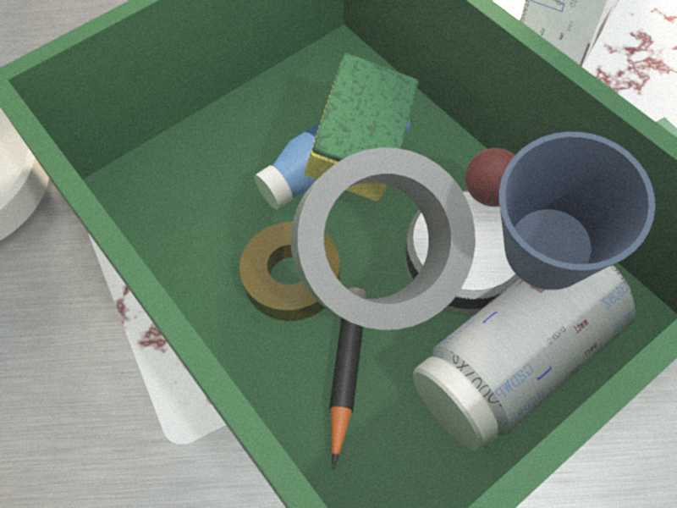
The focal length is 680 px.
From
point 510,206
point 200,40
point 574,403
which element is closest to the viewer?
point 510,206

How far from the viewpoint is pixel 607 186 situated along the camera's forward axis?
1.246ft

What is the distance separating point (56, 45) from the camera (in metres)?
0.453

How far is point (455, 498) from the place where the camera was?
0.418m

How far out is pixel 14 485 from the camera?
434 millimetres

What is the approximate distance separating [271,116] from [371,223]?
133 mm

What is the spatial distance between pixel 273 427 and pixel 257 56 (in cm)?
30.9

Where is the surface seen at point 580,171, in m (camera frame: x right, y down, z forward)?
(0.136, -0.046, 0.385)

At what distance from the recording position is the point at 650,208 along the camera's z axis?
34.4 centimetres

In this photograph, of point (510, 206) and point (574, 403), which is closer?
point (510, 206)

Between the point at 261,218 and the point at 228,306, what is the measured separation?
0.248 ft

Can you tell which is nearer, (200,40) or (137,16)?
(137,16)

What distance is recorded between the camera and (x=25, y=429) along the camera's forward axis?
451 millimetres

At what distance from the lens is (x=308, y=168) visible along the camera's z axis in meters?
0.463

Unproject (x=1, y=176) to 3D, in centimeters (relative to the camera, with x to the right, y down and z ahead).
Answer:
(-25.1, -5.8, 50.9)

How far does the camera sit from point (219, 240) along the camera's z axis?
513 millimetres

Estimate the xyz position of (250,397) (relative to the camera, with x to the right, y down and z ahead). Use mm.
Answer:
(-58, 95, 453)

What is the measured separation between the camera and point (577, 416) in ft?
1.061

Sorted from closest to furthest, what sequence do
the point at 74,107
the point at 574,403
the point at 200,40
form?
the point at 574,403 < the point at 74,107 < the point at 200,40

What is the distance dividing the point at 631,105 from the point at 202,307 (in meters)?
0.311

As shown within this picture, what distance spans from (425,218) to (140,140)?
0.252 meters

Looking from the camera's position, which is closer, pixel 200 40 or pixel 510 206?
pixel 510 206

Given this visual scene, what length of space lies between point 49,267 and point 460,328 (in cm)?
30.7
